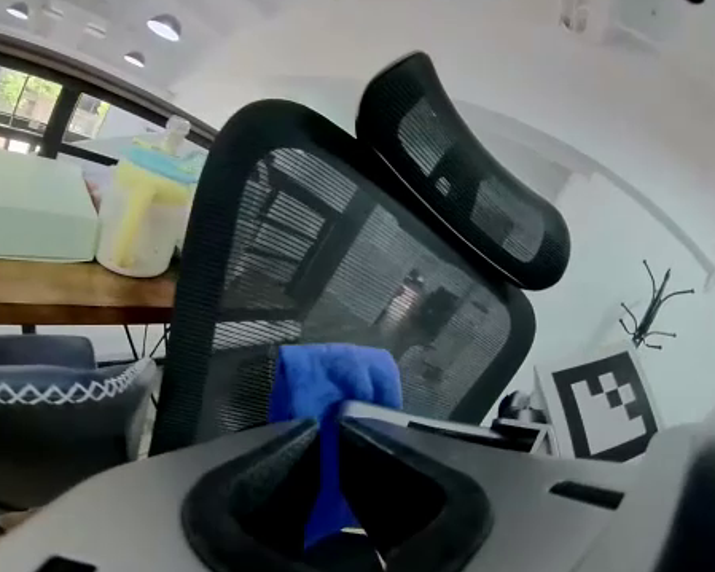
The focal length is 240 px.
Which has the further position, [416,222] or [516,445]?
[416,222]

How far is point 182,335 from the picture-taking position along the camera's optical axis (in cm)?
16.8

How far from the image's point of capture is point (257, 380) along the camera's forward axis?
0.691ft

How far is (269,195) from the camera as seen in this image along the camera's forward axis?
193mm

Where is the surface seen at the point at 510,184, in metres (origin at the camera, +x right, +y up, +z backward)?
(0.222, 0.148, -0.314)

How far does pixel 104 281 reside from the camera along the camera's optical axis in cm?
19.9

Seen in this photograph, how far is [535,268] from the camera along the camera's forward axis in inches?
12.53

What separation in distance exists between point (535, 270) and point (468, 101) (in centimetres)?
173.1

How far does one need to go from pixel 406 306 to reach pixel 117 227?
1.184 ft

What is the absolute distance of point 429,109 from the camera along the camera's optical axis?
0.221 metres

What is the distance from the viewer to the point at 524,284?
1.072ft

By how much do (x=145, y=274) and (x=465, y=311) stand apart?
0.449 m

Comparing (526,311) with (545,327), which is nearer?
(526,311)

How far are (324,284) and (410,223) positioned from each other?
120mm

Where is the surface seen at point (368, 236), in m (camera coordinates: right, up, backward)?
(0.012, 0.051, -0.248)

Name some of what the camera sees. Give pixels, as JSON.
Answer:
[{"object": "mesh", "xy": [346, 282]}, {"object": "blue cloth", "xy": [333, 380]}]

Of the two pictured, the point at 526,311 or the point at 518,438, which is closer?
the point at 518,438

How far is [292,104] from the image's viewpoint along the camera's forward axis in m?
0.187
